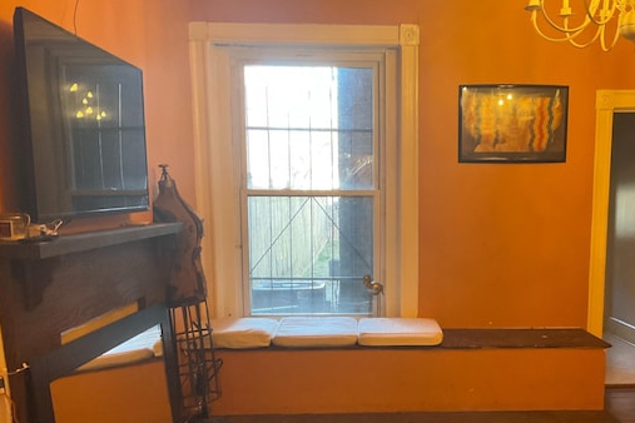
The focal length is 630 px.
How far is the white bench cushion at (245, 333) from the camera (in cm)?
362.7
